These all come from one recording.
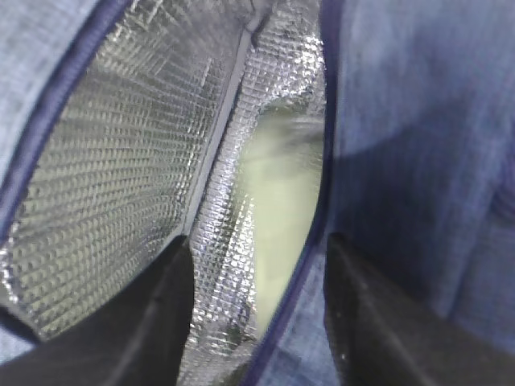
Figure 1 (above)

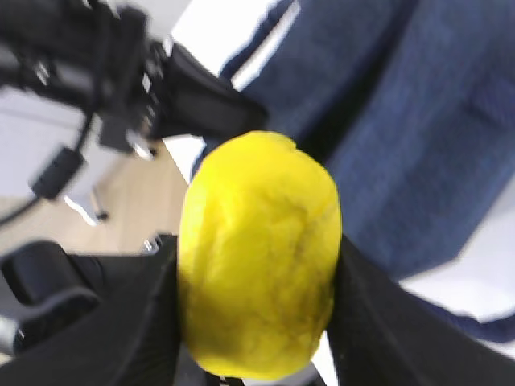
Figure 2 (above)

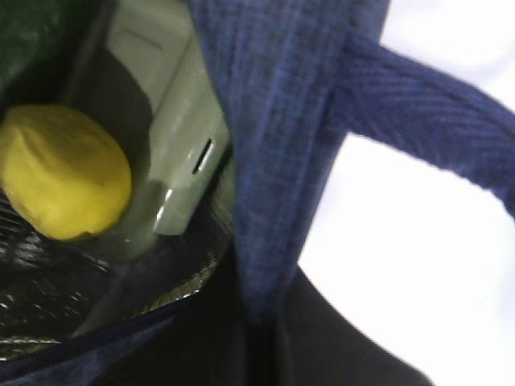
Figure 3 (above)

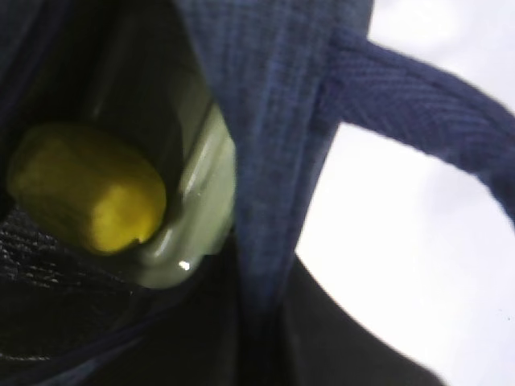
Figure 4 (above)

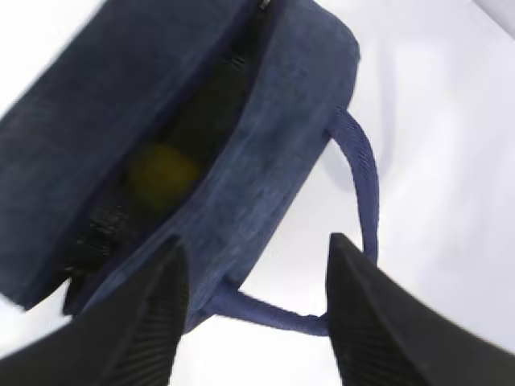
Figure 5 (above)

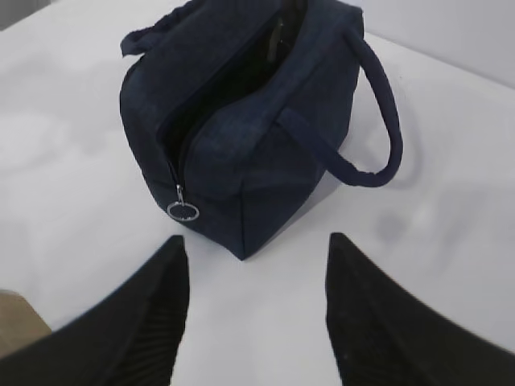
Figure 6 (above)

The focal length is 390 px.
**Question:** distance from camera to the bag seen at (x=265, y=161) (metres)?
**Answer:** Close to 0.301 m.

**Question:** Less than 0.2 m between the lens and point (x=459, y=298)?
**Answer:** No.

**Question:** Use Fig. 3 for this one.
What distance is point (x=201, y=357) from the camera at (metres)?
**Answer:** I'd estimate 0.062 m.

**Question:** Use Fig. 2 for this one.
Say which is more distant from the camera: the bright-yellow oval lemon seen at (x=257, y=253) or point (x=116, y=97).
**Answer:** My answer is point (x=116, y=97).

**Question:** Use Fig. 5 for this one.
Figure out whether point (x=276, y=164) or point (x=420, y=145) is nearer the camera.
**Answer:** That would be point (x=276, y=164).

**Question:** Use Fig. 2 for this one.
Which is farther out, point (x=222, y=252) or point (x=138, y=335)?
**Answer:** Point (x=222, y=252).

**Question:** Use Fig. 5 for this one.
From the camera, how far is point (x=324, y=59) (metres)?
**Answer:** It's about 0.174 m away.

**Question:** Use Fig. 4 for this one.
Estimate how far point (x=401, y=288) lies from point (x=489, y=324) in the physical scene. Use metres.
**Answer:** 0.082 m or so.

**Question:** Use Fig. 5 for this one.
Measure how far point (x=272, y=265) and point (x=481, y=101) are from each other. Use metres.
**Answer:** Roughly 0.253 m in a straight line.

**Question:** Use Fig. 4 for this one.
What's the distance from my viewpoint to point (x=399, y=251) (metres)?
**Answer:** It's roughly 0.293 m from the lens.

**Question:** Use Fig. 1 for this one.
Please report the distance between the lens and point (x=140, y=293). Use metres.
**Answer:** Somewhere near 0.084 m.

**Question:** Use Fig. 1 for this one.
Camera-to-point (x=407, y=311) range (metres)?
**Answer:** About 0.077 m from the camera.

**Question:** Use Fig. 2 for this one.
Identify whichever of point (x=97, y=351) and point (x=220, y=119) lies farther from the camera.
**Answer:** Point (x=220, y=119), it's more distant.

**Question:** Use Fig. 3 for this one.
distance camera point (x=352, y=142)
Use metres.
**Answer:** It's roughly 0.278 m from the lens.

